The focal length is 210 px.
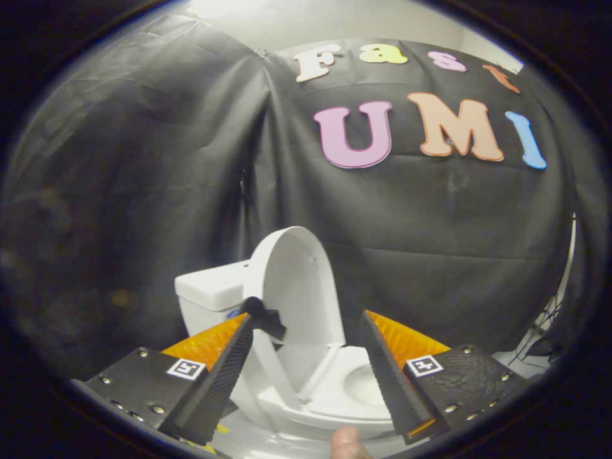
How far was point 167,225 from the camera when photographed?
21.08 inches

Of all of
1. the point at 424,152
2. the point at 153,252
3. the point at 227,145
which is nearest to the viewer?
the point at 153,252

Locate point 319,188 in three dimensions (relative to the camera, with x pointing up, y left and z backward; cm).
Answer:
(19.1, -5.2, -82.8)

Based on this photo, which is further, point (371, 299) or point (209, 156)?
point (371, 299)

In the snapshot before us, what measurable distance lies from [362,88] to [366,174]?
49.1 centimetres

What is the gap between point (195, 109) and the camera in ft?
1.831

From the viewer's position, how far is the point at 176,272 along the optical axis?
546 millimetres

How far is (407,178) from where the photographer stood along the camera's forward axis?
674 mm

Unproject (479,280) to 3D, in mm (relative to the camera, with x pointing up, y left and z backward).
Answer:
(-207, -637, -546)

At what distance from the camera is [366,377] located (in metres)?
0.439

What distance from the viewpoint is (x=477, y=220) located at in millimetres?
560

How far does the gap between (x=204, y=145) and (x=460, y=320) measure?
47.63 inches

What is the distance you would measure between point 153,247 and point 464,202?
1023mm

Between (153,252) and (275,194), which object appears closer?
(153,252)

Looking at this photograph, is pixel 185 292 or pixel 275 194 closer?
pixel 185 292

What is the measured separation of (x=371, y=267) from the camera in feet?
2.431

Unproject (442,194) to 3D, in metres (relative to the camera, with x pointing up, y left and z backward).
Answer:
(0.149, -0.479, -0.618)

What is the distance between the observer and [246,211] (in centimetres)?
78.9

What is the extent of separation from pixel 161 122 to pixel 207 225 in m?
0.446

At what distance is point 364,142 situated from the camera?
0.736m

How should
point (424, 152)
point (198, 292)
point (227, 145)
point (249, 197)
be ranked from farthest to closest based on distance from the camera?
point (249, 197) → point (227, 145) → point (424, 152) → point (198, 292)

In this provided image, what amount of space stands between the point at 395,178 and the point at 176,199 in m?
0.746

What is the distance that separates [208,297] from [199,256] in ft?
1.333
